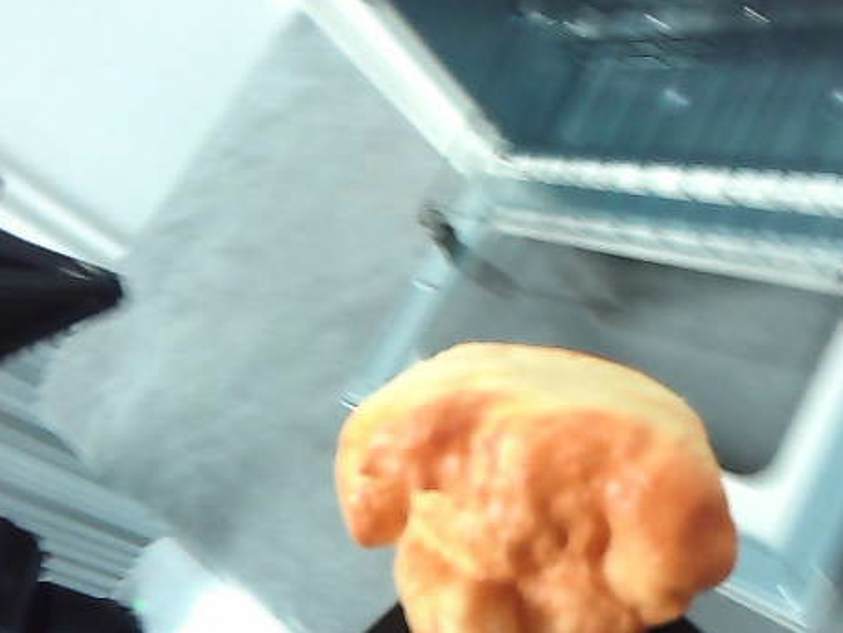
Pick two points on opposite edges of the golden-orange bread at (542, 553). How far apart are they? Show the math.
Actual size ≈ 3.7 cm
Edges: (410, 628), (714, 458)
Apparent size = √((714 - 410)² + (628 - 458)²) = 348 px
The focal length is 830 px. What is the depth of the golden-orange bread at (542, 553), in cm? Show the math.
Depth = focal length · actual size / apparent size = 830 · 3.7 / 348 = 8.8 cm
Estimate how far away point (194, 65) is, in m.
1.530
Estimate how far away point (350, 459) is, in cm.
9.1
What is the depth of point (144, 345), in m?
0.736
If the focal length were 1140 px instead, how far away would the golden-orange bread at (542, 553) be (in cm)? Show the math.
Depth = focal length · actual size / apparent size = 1140 · 3.7 / 348 = 12.1 cm
